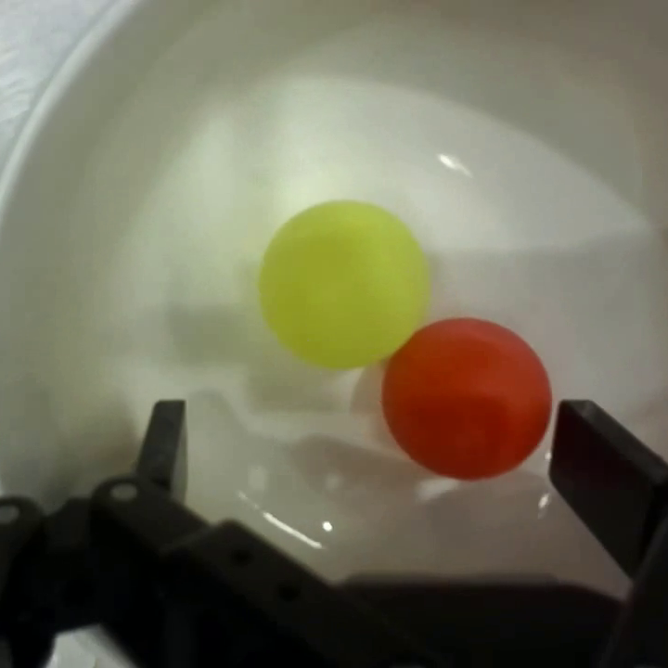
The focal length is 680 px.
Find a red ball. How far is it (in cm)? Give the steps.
Location: (466, 388)
Endpoints: (408, 340), (526, 458)
Apparent span = sqrt((526 - 408)^2 + (458 - 340)^2) = 167 px
Real span ≈ 4.0 cm
Depth = focal length * real span / apparent span = 680 * 4.0 / 167 = 16.3 cm
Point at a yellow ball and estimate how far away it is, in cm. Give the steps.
Location: (346, 270)
Endpoints: (258, 284), (429, 284)
Apparent span = 429 - 258 = 171 px
Real span ≈ 4.4 cm
Depth = focal length * real span / apparent span = 680 * 4.4 / 171 = 17.5 cm
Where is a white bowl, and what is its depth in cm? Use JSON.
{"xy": [572, 133], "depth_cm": 16.1}
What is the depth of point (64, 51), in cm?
17.6
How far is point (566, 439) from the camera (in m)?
0.152
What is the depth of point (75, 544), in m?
0.111
